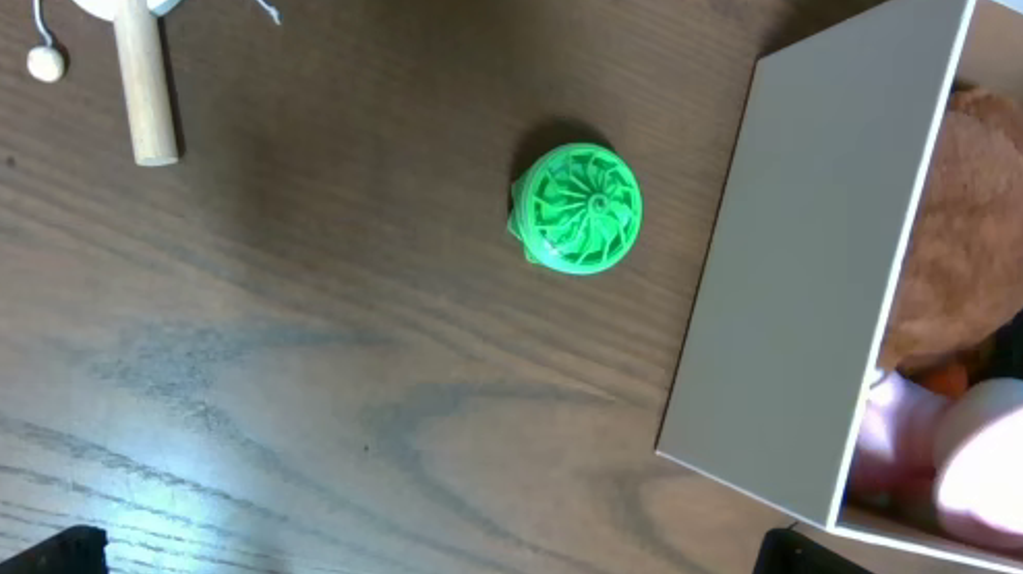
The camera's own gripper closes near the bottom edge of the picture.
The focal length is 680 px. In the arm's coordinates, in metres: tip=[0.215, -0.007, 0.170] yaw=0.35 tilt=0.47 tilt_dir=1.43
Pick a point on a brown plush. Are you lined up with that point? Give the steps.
Brown plush: at (992, 212)
Spot straight below the gripper: (316, 389)
Offset right in the picture ≈ 0.230 m
Offset up in the picture ≈ 0.069 m
Picture right, in the arm's axes = (cos(yaw), sin(yaw)) = (cos(0.35), sin(0.35)) = (0.939, 0.343)
Picture up, in the arm's axes = (-sin(yaw), cos(yaw)) = (-0.343, 0.939)
Move = offset right × picture right + offset up × picture up = 0.230 × (0.939, 0.343) + 0.069 × (-0.343, 0.939) = (0.192, 0.144) m
Goal = tip + move = (0.215, -0.007) + (0.192, 0.144) = (0.407, 0.137) m
Length of the move = √(0.192² + 0.144²) = 0.240 m
Lined up (within 0.02 m)? 0.240 ≥ 0.02, so no
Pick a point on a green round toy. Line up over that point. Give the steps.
Green round toy: at (574, 220)
Spot straight below the gripper: (316, 389)
Offset right in the picture ≈ 0.097 m
Offset up in the picture ≈ 0.068 m
Picture right, in the arm's axes = (cos(yaw), sin(yaw)) = (cos(0.35), sin(0.35)) = (0.939, 0.343)
Picture up, in the arm's axes = (-sin(yaw), cos(yaw)) = (-0.343, 0.939)
Move = offset right × picture right + offset up × picture up = 0.097 × (0.939, 0.343) + 0.068 × (-0.343, 0.939) = (0.068, 0.097) m
Goal = tip + move = (0.215, -0.007) + (0.068, 0.097) = (0.283, 0.090) m
Length of the move = √(0.068² + 0.097²) = 0.118 m
Lined up before moving (within 0.02 m)? 0.118 ≥ 0.02, so no
